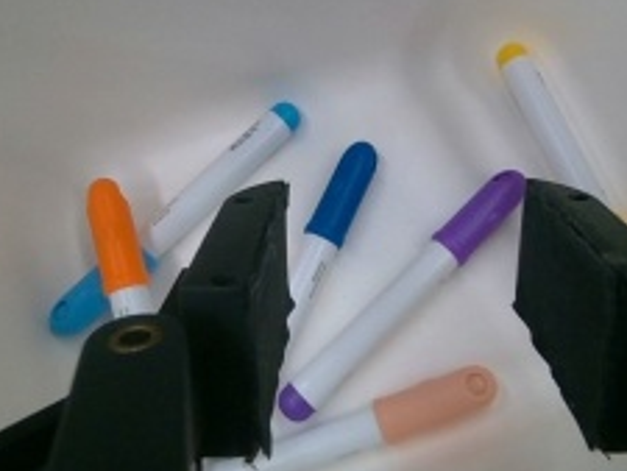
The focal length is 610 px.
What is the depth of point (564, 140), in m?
0.26
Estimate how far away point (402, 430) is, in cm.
23.4
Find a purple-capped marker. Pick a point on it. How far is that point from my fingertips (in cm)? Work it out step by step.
Where the fingertips would meet: pixel (400, 230), depth ≈ 11.2 cm
Purple-capped marker: pixel (405, 291), depth ≈ 24.8 cm
Forward = object depth − fingertip depth = 24.8 − 11.2 = 13.6 cm
Right of the fingertips ≈ 1.3 cm
Down from the fingertips ≈ 3.5 cm
Distance = √(forward² + right² + down²) = √(13.6² + 1.3² + 3.5²) = 14.1 cm
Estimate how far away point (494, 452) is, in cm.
23.4
